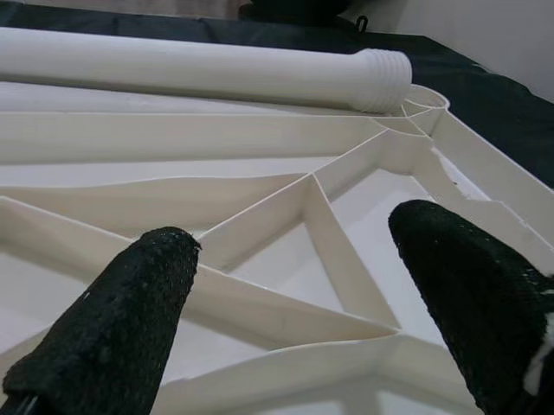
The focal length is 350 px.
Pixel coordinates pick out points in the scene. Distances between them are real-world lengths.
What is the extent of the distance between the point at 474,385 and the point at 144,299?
0.217 feet

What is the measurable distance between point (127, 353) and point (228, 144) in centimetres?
23.4

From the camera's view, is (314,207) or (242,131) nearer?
(314,207)

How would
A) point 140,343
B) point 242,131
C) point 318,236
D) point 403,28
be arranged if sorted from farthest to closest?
point 403,28, point 242,131, point 318,236, point 140,343

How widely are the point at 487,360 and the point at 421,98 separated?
14.34 inches

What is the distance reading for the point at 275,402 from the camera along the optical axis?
0.136 m

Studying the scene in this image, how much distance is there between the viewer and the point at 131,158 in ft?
0.861

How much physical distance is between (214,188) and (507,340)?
17.5 cm

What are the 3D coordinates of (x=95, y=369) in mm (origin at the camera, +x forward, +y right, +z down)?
(56, -30, 26)

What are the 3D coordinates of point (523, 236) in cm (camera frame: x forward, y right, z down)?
(23.1, 15.7, 2.0)

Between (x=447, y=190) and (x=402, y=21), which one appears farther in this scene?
(x=402, y=21)

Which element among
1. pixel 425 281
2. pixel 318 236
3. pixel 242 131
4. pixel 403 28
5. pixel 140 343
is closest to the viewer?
pixel 140 343

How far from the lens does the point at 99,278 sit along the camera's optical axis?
0.232ft

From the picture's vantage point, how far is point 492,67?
597 mm

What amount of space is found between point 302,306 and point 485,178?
24.1cm

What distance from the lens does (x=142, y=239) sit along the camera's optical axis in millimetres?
85

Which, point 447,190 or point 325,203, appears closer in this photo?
point 325,203

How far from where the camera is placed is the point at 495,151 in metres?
0.308

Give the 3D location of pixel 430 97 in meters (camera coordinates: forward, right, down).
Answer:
(0.378, 0.158, -0.117)

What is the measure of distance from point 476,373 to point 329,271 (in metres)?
0.136

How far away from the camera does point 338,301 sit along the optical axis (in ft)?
0.611

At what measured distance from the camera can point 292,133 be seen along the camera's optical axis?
29.5cm

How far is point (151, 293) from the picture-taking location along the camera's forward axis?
7.0 cm
